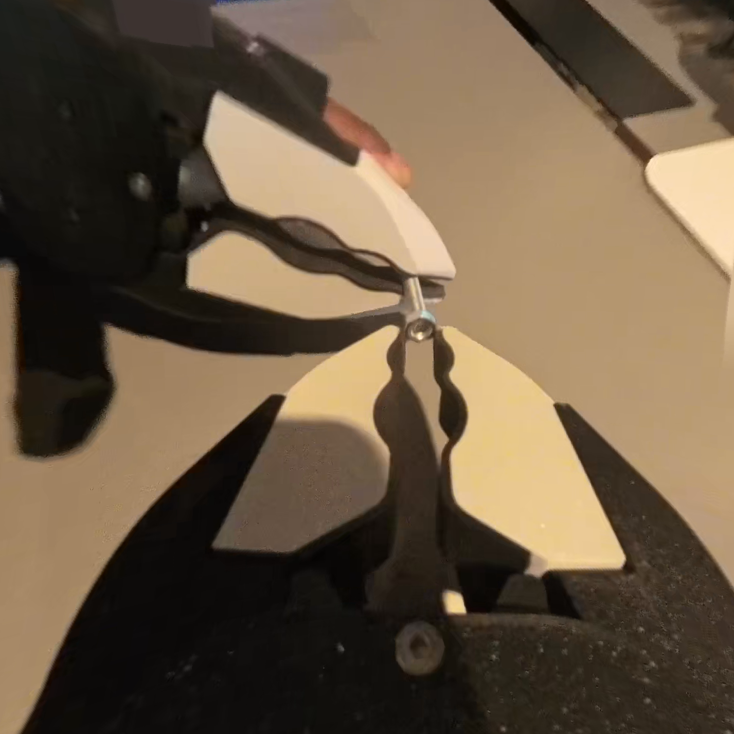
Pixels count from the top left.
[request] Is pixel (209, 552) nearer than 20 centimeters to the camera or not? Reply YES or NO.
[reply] YES
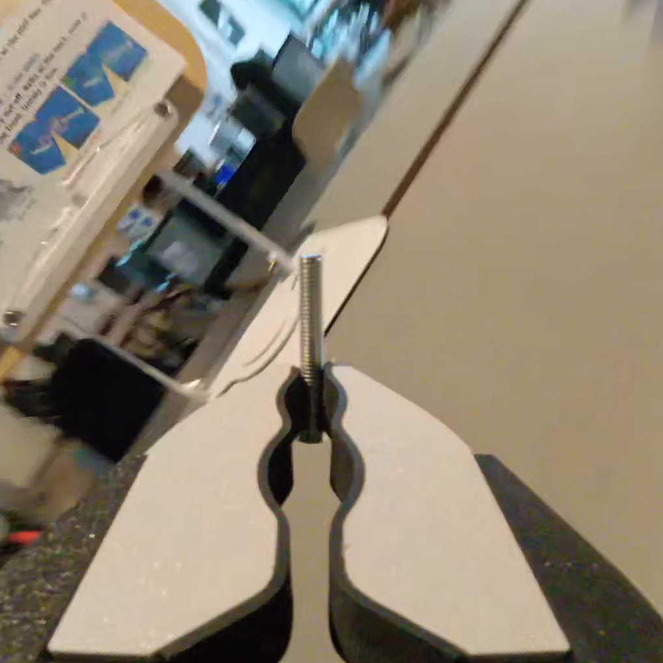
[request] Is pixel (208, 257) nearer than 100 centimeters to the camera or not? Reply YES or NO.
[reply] NO
